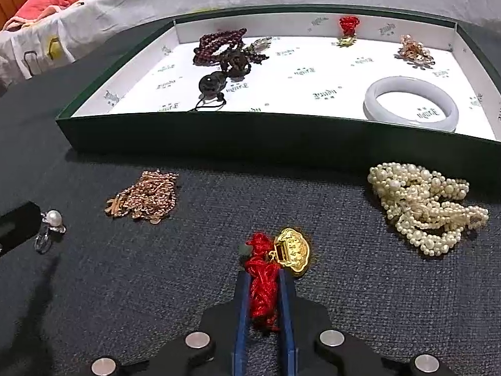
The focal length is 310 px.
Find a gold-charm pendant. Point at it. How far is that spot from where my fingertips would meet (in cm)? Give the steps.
Where the fingertips would meet: at (267, 289), depth ≈ 12.9 cm
Gold-charm pendant: at (292, 251), depth ≈ 12.8 cm
Ahead = object depth − fingertip depth = 12.8 − 12.9 = -0.1 cm
Right of the fingertips ≈ 1.1 cm
Down from the fingertips ≈ -1.7 cm
Straight-line distance = √(ahead² + right² + down²) = √((-0.1)² + 1.1² + (-1.7)²) = 2.0 cm
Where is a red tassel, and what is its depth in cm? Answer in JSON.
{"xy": [262, 269], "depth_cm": 12.2}
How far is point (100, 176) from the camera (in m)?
0.192
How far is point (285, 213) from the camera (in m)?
0.152
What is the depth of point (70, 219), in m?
0.171
